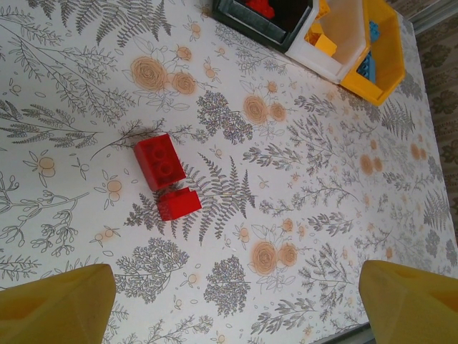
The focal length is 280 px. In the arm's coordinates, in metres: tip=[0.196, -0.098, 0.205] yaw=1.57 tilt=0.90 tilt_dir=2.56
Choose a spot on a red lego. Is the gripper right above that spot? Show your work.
Red lego: pixel (159, 163)
Where the gripper would land: (114, 258)
Gap right in the picture ≈ 0.029 m
Gap up in the picture ≈ 0.088 m
Picture right, in the arm's axes = (cos(yaw), sin(yaw)) = (cos(1.57), sin(1.57)) = (0.001, 1.000)
Picture up, in the arm's axes = (-sin(yaw), cos(yaw)) = (-1.000, 0.001)
Move = gap right × picture right + gap up × picture up = 0.029 × (0.001, 1.000) + 0.088 × (-1.000, 0.001) = (-0.088, 0.029) m
Goal = tip + move = (0.196, -0.098) + (-0.088, 0.029) = (0.108, -0.069) m
Distance to move = √((-0.088)² + 0.029²) = 0.093 m
Lined up (within 0.02 m)? 0.093 ≥ 0.02, so no
